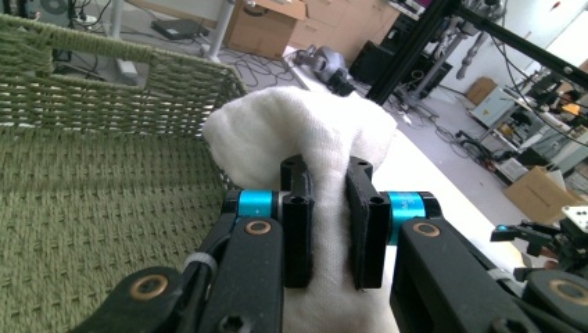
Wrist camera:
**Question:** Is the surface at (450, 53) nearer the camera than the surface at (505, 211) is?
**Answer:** No.

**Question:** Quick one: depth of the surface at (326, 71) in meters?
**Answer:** Depth: 2.67 m.

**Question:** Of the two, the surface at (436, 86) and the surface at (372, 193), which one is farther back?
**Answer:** The surface at (436, 86) sits farther back.

